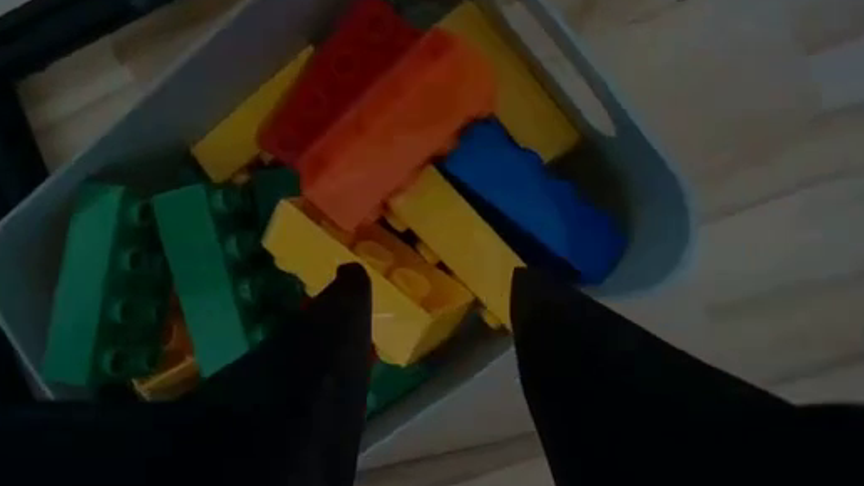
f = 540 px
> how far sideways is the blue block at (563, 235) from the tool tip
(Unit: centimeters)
right 4.1 centimeters
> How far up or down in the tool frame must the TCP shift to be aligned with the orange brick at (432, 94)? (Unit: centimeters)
up 3.1 centimeters
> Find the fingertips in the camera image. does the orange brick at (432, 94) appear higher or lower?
higher
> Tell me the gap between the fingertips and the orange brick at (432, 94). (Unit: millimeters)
~68 millimeters
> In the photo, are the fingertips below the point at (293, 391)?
no
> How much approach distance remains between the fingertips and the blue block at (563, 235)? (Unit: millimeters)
~58 millimeters
